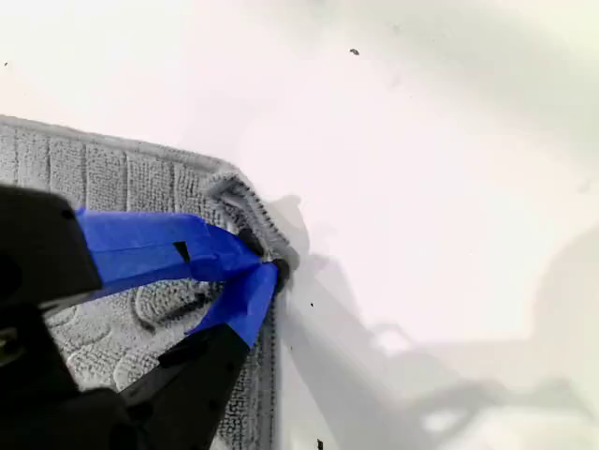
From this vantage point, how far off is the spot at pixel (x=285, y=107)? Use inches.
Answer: 6
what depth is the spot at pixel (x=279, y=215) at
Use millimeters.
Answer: 158
